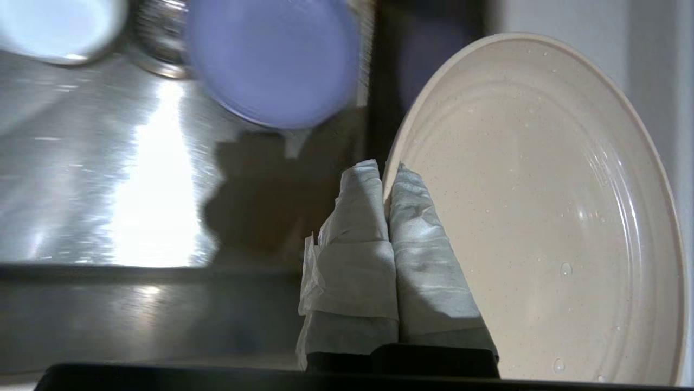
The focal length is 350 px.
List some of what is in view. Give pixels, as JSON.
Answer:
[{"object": "beige plate", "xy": [537, 218]}]

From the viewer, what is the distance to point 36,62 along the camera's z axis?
33.4 cm
